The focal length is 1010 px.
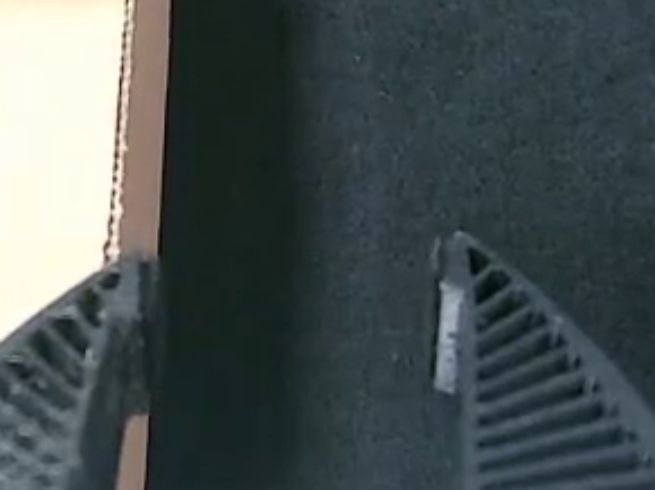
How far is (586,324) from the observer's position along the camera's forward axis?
20.1cm

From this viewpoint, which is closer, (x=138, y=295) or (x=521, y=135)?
(x=138, y=295)

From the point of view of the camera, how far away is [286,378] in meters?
0.200

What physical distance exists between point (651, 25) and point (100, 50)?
0.120m

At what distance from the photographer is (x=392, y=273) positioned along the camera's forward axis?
0.205 m

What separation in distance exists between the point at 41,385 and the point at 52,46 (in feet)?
0.418

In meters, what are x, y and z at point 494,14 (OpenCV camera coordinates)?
(0.037, -0.051, 0.220)

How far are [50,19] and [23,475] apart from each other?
146 millimetres

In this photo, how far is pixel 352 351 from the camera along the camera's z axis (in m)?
0.201

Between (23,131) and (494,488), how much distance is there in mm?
148

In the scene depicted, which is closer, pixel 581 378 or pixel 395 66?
pixel 581 378

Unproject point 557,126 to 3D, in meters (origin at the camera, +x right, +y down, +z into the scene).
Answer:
(0.048, -0.025, 0.213)

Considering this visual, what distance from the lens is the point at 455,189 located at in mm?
209

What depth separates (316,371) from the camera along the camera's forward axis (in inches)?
7.87

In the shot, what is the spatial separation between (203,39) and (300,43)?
21 millimetres

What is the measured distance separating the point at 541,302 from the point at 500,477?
29 mm

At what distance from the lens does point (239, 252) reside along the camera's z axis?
0.678 ft

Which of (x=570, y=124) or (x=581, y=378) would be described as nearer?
(x=581, y=378)

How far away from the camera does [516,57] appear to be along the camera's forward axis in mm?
217

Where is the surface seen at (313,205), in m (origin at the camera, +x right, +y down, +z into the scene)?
(-0.003, -0.008, 0.209)

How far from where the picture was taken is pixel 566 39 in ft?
0.716
